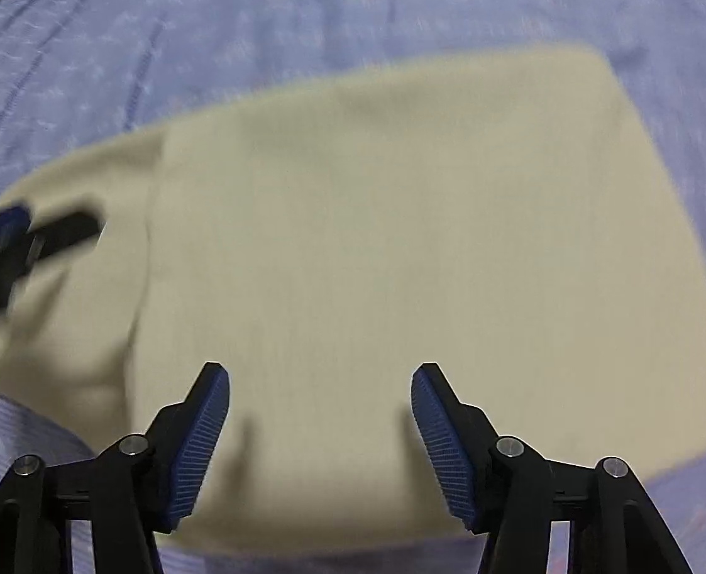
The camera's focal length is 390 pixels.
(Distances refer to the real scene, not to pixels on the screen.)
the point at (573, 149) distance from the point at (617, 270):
0.074 m.
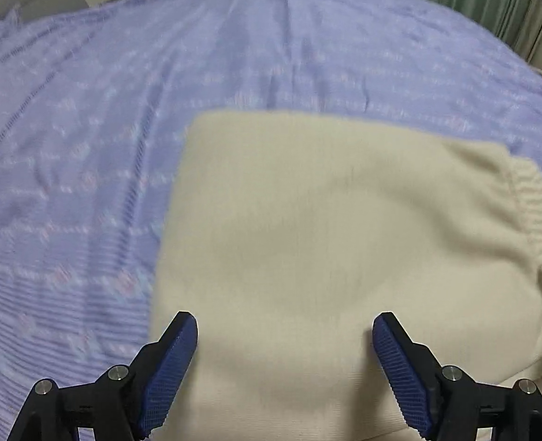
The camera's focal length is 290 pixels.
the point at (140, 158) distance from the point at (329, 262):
0.198 m.
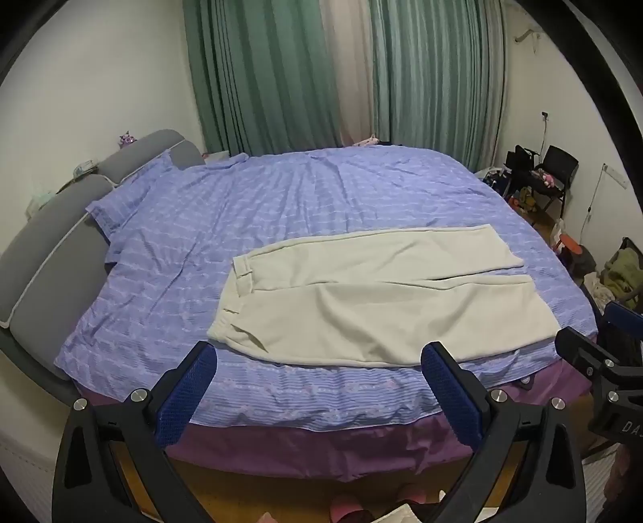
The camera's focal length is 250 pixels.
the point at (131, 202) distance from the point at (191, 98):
1.810 m.
